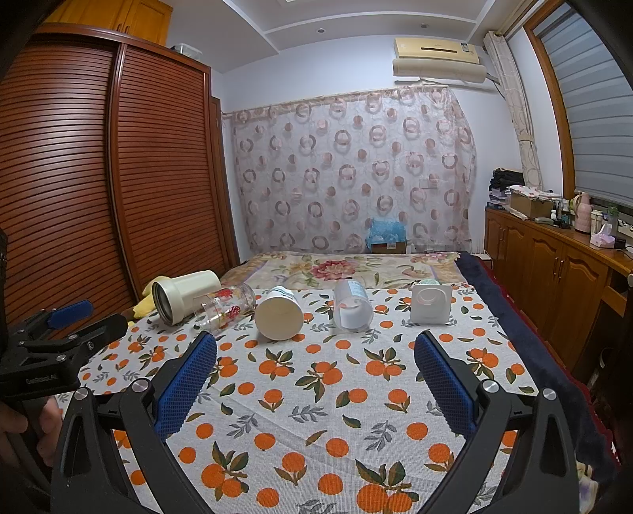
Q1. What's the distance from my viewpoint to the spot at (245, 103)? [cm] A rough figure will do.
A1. Around 206 cm.

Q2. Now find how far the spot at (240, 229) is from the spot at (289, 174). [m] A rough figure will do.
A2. Estimated: 0.80 m.

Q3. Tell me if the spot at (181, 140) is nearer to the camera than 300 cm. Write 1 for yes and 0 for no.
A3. 1

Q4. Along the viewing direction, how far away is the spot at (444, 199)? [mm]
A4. The spot at (444, 199) sits about 1907 mm away.

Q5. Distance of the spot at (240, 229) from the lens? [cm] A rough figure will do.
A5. 251 cm.

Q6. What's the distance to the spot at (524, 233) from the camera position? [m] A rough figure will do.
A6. About 1.20 m.

